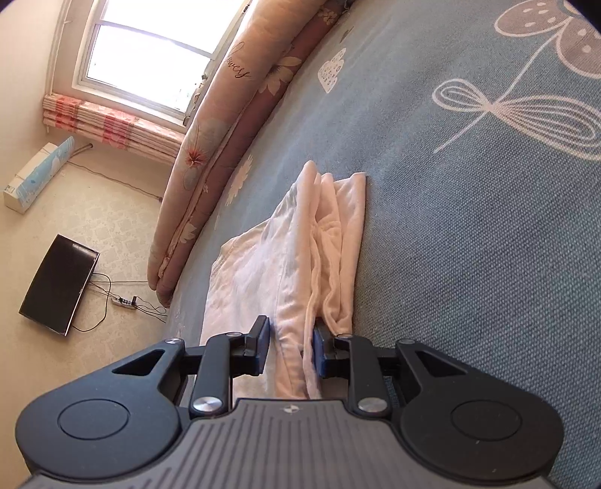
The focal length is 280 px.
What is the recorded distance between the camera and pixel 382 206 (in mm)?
161

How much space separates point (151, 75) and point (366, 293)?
9.204 ft

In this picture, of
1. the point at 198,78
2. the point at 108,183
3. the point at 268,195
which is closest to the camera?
the point at 268,195

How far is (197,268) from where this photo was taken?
30.92 inches

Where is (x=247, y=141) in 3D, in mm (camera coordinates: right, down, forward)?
(-129, -346, 771)

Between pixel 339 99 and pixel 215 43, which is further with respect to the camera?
pixel 215 43

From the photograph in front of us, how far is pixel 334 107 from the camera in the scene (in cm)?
27.9

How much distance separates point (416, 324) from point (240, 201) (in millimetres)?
491

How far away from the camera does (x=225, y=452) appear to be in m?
0.044

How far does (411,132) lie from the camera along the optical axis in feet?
0.510

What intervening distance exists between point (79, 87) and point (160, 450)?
3.236m

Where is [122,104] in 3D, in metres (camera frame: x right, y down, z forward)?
(-1.602, -1.469, 2.003)

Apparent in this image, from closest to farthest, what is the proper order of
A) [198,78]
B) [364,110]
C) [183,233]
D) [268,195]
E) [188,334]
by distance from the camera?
[364,110]
[268,195]
[188,334]
[183,233]
[198,78]

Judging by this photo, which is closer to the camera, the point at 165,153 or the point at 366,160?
the point at 366,160

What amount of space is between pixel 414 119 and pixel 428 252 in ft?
0.321

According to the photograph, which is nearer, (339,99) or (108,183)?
(339,99)

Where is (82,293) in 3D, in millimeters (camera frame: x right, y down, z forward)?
(-1537, 256, 1635)

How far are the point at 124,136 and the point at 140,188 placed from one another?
563mm

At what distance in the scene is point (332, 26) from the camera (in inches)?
19.81

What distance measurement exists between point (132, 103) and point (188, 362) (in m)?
2.906

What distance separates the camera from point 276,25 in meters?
0.481

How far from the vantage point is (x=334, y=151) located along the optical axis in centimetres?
24.4

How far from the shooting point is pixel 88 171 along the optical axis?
2193 mm
